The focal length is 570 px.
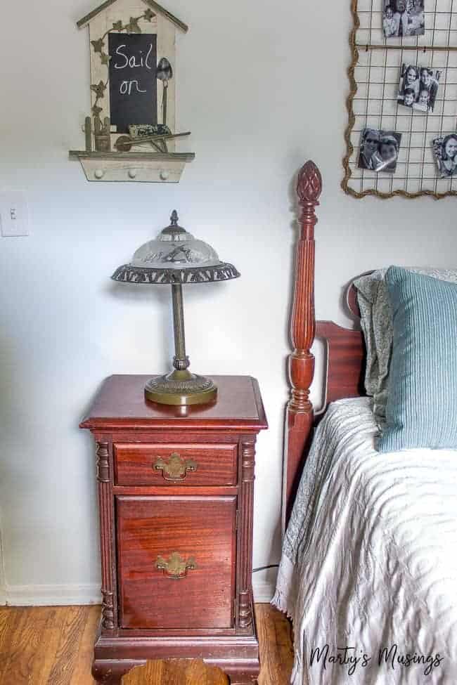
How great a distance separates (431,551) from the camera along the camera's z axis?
0.85 m

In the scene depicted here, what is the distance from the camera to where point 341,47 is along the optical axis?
148 centimetres

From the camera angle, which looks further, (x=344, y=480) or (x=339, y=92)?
(x=339, y=92)

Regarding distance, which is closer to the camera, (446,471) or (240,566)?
(446,471)

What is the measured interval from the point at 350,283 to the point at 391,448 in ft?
1.88

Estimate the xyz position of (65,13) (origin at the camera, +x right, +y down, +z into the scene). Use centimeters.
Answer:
(-42, -84, 145)

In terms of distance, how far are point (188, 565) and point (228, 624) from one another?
18cm

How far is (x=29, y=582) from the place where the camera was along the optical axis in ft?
5.69

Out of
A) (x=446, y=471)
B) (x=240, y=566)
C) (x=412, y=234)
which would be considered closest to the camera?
(x=446, y=471)

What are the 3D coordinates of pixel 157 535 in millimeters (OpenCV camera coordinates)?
(-163, 442, 1306)

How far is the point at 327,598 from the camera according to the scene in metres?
1.18

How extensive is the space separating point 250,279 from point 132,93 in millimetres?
577

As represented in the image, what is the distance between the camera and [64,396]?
1.65 meters

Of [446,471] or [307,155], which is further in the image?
[307,155]

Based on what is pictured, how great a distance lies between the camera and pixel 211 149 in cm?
152

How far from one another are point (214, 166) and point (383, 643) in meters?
1.17

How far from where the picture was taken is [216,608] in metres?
1.34

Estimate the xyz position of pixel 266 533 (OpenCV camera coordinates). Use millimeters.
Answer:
(116, 581, 1733)

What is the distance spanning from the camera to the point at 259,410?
4.35 feet

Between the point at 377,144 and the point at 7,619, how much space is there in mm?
1696

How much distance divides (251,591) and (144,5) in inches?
58.0

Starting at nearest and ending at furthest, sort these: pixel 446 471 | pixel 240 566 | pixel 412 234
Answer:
pixel 446 471
pixel 240 566
pixel 412 234

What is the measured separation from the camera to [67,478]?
169 centimetres
